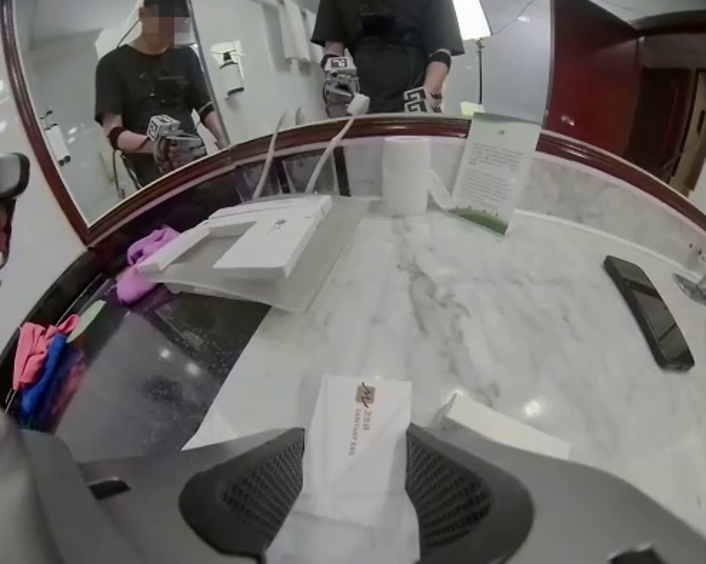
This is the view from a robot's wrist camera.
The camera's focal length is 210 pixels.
* **direct distance the flat white paper packet seen at (362, 426)–the surface at (332, 476):** 3cm
* **the flat white paper packet seen at (362, 426) depth estimate:** 10cm
* **range to the surface at (330, 130):** 31cm
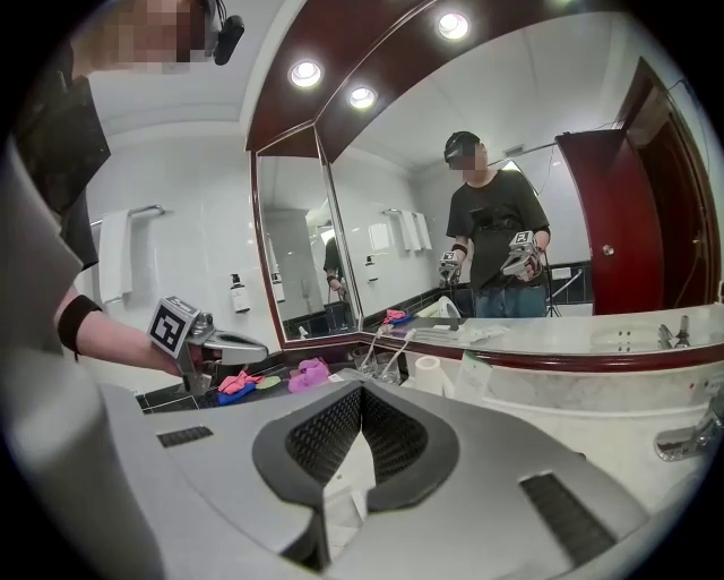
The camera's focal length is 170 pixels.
* **direct distance the paper roll seen at (428, 372)–the pink cloth seen at (309, 373):** 44cm
* **the surface at (283, 320) depth estimate:** 76cm
* **range to the paper roll seen at (428, 372):** 38cm
